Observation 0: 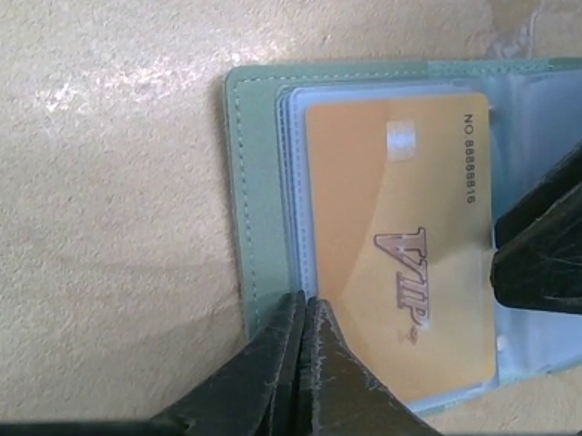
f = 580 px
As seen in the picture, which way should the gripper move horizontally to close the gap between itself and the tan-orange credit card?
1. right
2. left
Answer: 1
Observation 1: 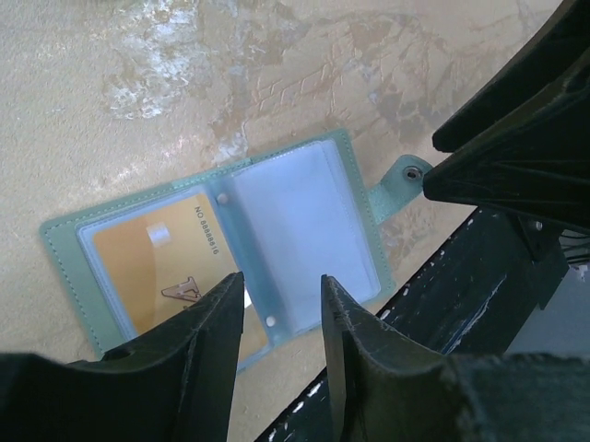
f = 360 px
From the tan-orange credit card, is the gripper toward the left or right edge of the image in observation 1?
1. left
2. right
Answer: 2
